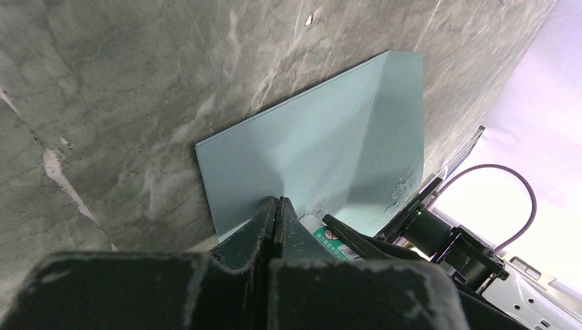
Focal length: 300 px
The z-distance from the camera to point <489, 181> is 67.8 cm.
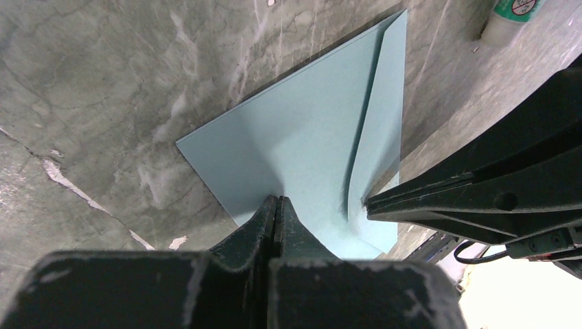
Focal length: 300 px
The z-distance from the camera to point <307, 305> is 3.1 cm.
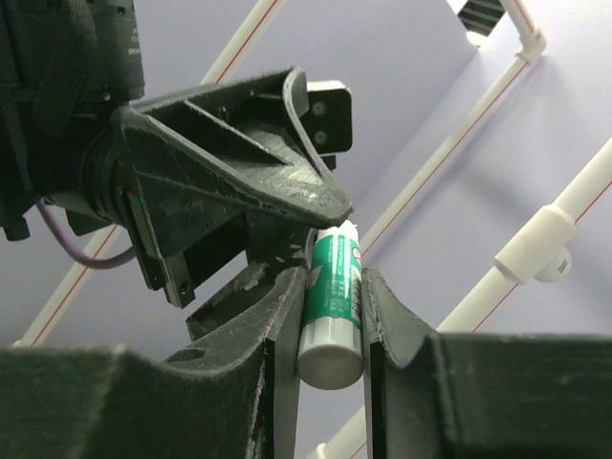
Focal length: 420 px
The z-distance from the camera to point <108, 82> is 21.8 cm.
